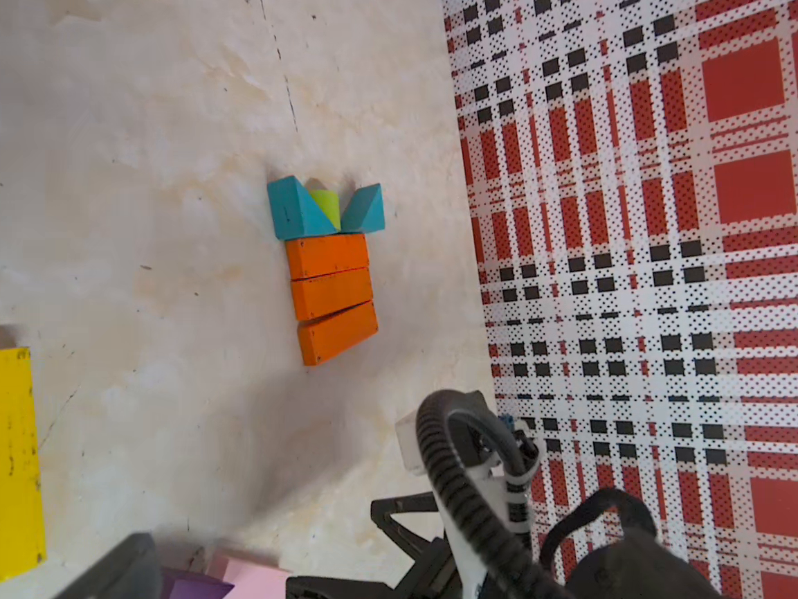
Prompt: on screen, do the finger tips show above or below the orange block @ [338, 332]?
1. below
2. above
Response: 1.

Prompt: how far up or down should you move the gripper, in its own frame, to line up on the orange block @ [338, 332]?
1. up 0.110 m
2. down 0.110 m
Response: 2.

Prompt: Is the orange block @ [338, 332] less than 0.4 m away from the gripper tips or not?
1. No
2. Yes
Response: 2.

